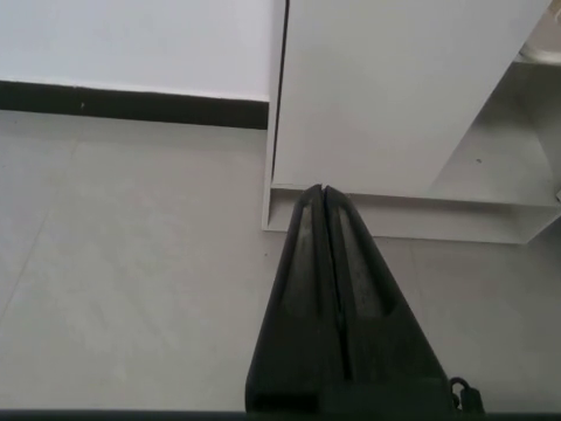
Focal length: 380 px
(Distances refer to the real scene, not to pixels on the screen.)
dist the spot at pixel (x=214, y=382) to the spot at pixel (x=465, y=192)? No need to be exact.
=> about 45 cm
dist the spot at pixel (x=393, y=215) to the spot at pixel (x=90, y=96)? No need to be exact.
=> about 59 cm
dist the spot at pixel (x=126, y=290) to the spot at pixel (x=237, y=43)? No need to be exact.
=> about 43 cm
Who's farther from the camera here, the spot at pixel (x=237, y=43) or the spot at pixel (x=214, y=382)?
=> the spot at pixel (x=237, y=43)
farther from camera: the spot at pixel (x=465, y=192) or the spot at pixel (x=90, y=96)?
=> the spot at pixel (x=90, y=96)
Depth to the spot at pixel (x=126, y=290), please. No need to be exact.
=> about 57 cm
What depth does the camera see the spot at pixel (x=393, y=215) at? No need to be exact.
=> about 66 cm
